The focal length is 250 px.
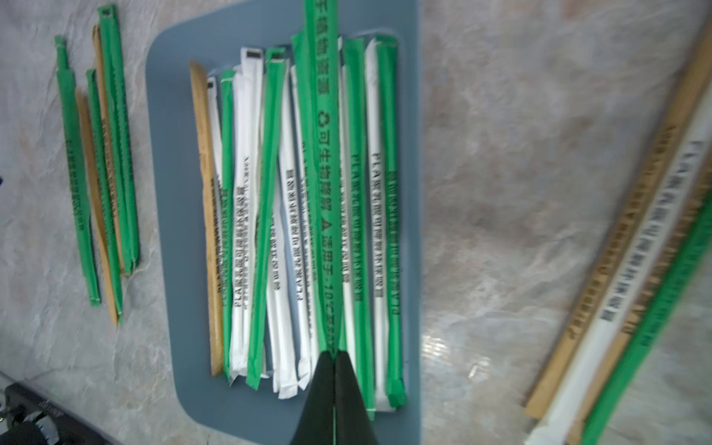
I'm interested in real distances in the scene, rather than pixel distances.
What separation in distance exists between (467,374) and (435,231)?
6.4 centimetres

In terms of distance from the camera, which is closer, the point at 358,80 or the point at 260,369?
the point at 358,80

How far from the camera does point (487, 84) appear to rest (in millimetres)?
88

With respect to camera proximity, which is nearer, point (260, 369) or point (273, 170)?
point (273, 170)

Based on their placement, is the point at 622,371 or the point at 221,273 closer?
the point at 622,371

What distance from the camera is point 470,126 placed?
0.091m

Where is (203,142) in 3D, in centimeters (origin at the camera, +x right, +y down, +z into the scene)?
(-8.4, -4.4, 14.8)

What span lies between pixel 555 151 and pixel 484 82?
3.5 cm

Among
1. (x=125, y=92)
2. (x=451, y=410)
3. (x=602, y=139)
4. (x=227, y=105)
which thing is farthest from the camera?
(x=125, y=92)

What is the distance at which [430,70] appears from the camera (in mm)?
91

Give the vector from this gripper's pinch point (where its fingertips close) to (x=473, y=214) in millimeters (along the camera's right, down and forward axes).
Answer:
(50, -54, 4)

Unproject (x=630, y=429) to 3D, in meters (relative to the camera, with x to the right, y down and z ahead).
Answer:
(0.124, 0.084, 0.108)

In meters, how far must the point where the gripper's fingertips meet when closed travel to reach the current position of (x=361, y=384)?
0.038

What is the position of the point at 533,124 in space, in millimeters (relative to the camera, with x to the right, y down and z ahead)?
(67, -33, 89)

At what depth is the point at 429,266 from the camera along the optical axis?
107 millimetres

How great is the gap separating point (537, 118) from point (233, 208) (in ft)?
0.487

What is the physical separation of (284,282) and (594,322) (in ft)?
0.475

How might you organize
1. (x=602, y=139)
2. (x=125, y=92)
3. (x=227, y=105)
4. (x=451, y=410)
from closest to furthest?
(x=602, y=139) → (x=451, y=410) → (x=227, y=105) → (x=125, y=92)

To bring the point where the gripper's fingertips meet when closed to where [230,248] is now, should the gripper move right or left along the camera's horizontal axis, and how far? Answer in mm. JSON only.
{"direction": "left", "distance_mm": 70}

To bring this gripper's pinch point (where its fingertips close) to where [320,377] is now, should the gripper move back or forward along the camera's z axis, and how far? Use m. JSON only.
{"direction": "back", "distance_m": 0.037}

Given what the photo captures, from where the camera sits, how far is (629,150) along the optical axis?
0.089 m

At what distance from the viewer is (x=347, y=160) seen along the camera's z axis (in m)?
0.118

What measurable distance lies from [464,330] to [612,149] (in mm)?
84

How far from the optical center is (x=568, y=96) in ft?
0.283

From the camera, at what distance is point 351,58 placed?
10.6 centimetres

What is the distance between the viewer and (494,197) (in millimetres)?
96

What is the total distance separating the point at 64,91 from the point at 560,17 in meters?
0.298
